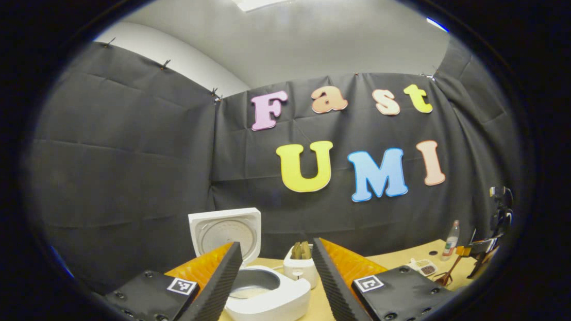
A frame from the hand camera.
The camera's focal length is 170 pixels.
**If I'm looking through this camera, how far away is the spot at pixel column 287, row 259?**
557 millimetres

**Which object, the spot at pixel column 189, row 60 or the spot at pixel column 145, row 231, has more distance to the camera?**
the spot at pixel column 189, row 60

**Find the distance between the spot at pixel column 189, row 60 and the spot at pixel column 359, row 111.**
2493 millimetres

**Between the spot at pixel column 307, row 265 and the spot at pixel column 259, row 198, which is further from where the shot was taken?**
the spot at pixel column 259, row 198

